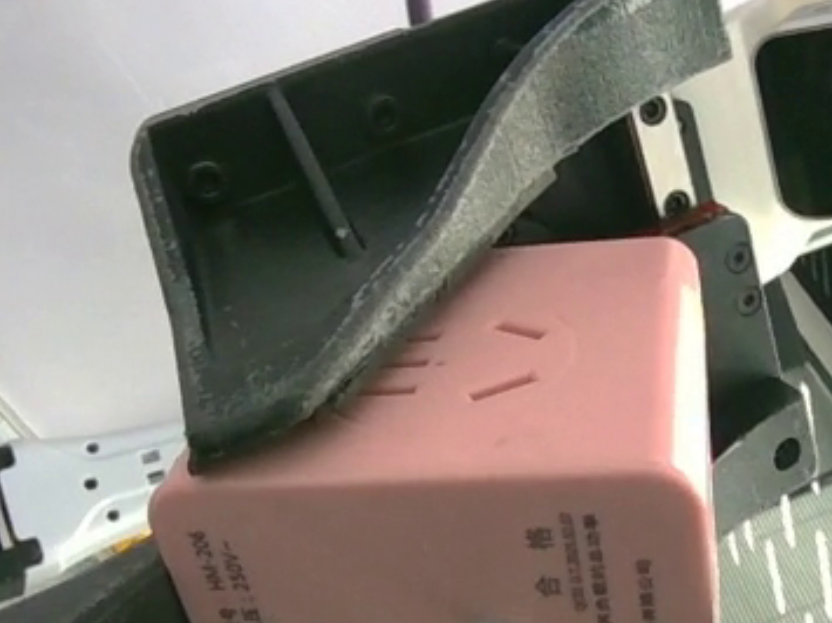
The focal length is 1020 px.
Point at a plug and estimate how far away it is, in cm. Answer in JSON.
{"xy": [446, 563], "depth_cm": 10.6}
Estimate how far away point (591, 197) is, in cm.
21.2
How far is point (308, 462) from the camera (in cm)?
10.4
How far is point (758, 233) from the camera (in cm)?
23.8
